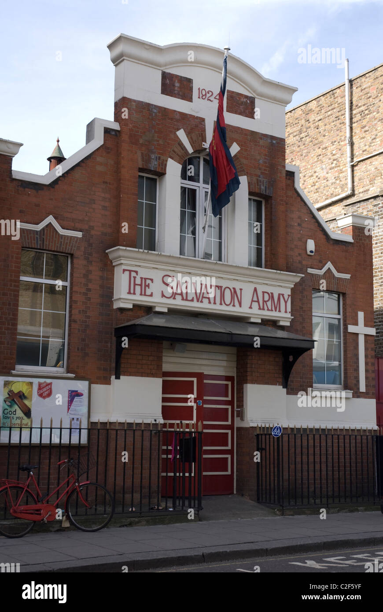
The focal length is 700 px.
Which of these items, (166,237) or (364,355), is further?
(364,355)

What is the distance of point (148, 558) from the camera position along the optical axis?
834 cm

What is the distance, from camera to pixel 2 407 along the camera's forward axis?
11203 millimetres

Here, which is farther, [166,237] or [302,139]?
[302,139]

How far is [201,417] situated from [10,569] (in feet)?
21.2

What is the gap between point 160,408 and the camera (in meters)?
12.7

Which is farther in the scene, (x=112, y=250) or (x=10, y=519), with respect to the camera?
(x=112, y=250)

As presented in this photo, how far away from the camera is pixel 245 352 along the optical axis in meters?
14.0

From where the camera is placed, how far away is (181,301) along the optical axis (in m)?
12.9

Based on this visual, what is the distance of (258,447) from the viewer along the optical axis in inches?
529

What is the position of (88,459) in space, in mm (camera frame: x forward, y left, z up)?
(11758, 1732, -2593)

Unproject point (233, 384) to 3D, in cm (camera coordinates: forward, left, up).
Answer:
(1423, -87, -160)

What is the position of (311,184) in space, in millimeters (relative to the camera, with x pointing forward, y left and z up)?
(24141, -4135, 4211)

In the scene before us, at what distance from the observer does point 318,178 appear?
78.2 ft

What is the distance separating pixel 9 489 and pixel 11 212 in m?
4.70

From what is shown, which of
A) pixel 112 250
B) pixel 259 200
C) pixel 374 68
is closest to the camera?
pixel 112 250

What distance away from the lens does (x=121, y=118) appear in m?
13.1

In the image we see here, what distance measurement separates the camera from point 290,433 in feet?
44.1

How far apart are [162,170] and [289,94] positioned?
3.96m

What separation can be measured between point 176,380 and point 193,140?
4.72m

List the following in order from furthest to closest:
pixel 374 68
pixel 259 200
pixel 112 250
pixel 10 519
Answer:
pixel 374 68, pixel 259 200, pixel 112 250, pixel 10 519

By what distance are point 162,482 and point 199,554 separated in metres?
4.35

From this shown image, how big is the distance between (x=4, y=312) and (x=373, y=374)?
28.1 feet
